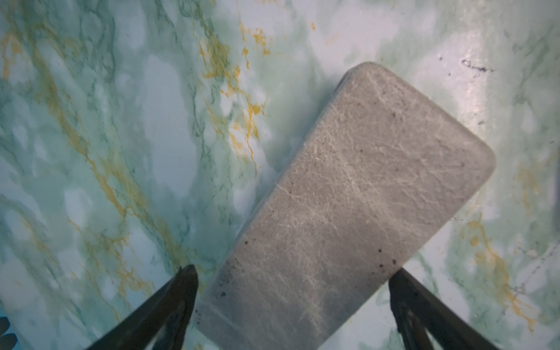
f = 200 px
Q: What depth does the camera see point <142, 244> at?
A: Roughly 15 centimeters from the viewpoint.
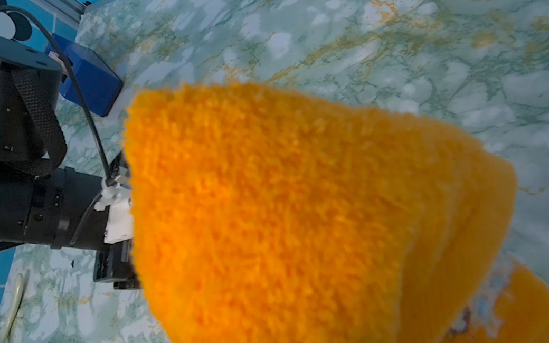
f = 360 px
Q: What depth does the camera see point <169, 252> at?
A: Roughly 6 centimeters from the viewpoint.
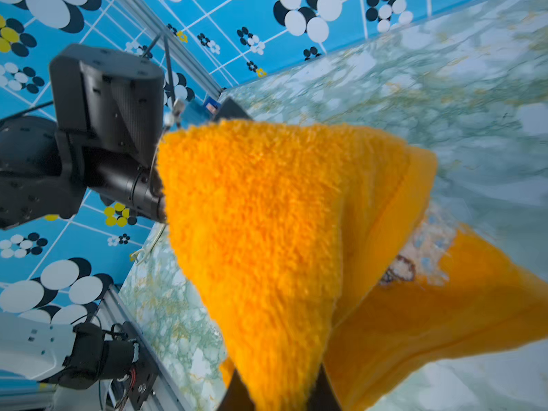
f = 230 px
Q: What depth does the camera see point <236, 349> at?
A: Roughly 6 centimeters from the viewpoint.
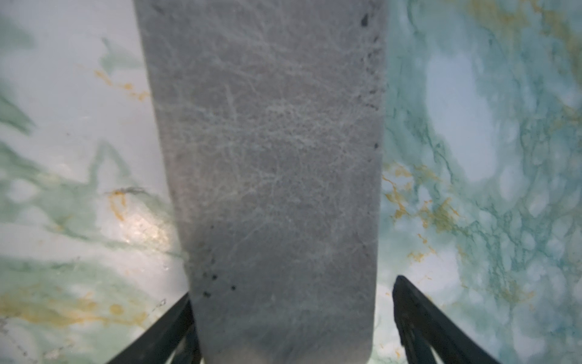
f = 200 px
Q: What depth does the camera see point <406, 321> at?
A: Roughly 9 centimeters from the viewpoint.
